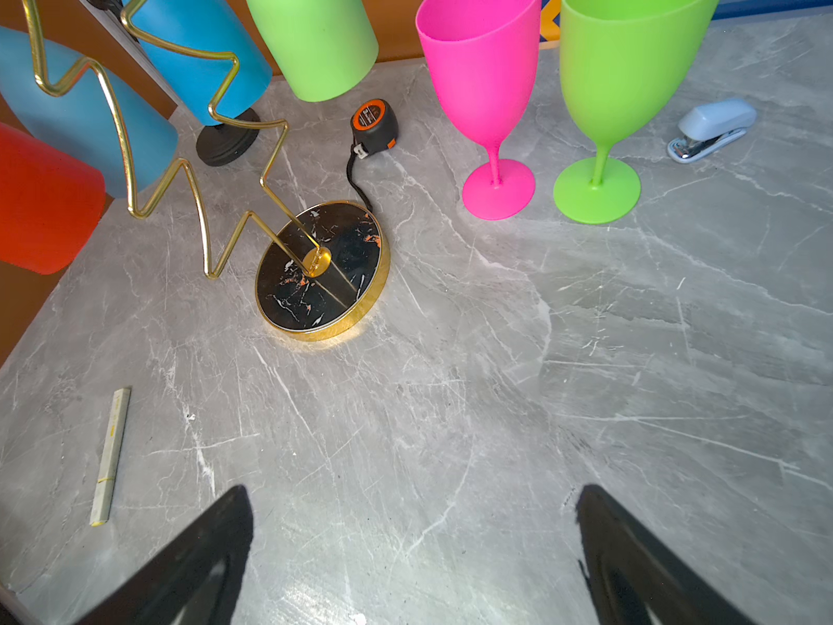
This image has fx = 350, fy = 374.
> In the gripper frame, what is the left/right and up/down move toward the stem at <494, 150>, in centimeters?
right: 6.8 centimeters, then up: 6.3 centimeters
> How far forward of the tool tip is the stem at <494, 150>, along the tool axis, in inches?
about 11.1 inches
